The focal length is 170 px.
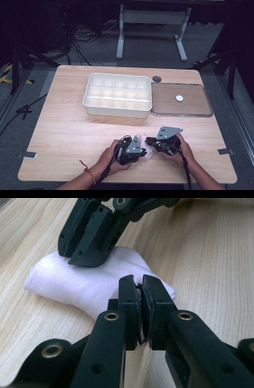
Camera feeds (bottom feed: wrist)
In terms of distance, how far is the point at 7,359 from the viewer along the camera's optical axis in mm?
107

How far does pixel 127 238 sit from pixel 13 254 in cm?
10.5

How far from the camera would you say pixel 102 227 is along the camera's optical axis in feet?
0.319

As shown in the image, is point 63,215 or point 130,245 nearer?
point 130,245

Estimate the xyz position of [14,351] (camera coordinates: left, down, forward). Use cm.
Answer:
(7.2, 3.8, 10.9)

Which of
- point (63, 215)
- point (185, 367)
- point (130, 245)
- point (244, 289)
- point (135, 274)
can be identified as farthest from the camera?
point (63, 215)

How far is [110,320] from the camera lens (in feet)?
0.219

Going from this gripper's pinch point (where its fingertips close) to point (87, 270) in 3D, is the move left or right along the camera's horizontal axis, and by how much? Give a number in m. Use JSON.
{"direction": "left", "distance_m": 0.035}

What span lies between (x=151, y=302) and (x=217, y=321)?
67mm

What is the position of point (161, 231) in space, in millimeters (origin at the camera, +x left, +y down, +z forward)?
(-33, -59, 164)

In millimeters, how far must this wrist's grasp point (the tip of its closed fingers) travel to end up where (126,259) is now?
31

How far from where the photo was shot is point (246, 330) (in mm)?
113

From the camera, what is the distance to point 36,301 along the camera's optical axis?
0.128 meters

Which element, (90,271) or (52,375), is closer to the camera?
(52,375)

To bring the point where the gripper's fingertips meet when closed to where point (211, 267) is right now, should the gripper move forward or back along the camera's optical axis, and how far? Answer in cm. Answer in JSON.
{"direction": "forward", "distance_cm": 2.8}

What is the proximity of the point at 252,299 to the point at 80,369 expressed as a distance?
13.1 cm

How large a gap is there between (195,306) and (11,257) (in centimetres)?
16.1

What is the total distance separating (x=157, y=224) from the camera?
169mm

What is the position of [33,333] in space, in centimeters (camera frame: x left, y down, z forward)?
(6.3, 2.8, 11.5)

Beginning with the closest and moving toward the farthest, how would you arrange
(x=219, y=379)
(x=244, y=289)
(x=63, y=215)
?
(x=219, y=379) → (x=244, y=289) → (x=63, y=215)

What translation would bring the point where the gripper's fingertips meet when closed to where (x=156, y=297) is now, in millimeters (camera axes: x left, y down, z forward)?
(-3, -5, -37)

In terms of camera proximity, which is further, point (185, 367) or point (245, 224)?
point (245, 224)

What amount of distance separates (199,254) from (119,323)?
0.115 meters

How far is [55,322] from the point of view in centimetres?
11.9

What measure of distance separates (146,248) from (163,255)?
0.017m

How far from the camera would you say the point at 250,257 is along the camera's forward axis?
0.477ft

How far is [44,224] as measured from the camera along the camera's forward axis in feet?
0.569
